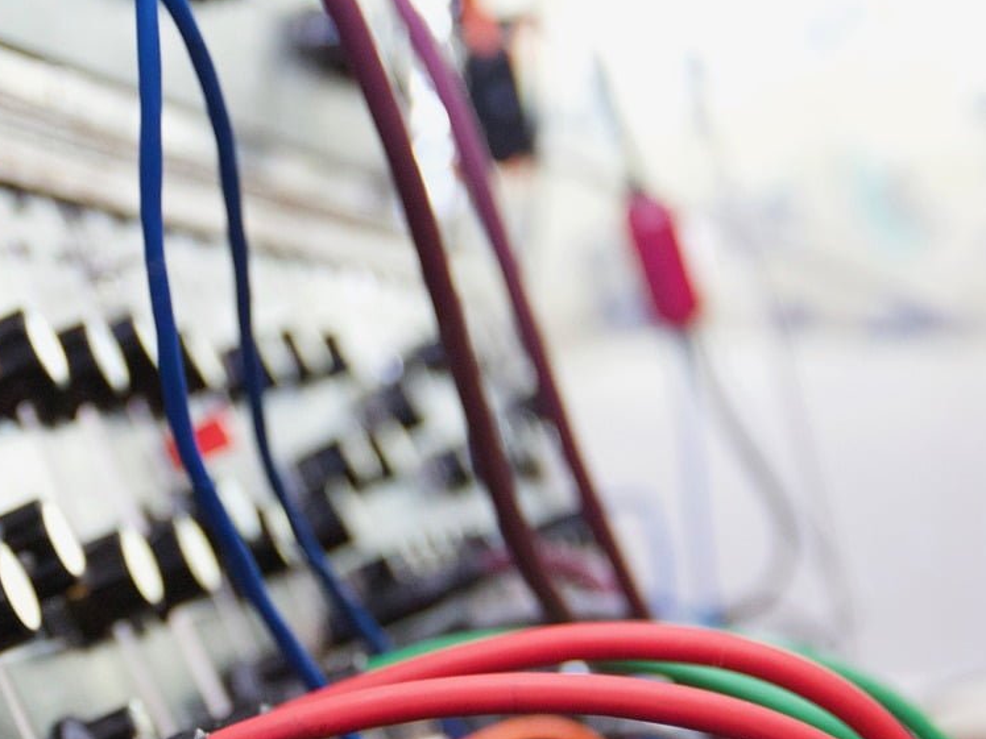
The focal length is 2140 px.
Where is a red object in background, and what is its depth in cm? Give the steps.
Location: (661, 261)
Opposite edges: (637, 190), (684, 328)
Span in the image = √((684 - 637)² + (328 - 190)²) = 146 px
True span ≈ 6.5 cm
Distance = focal length × true span / span in the image = 2140 × 6.5 / 146 = 95.3 cm
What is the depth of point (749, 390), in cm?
113.1
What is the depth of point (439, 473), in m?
0.713
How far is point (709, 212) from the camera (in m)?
1.127
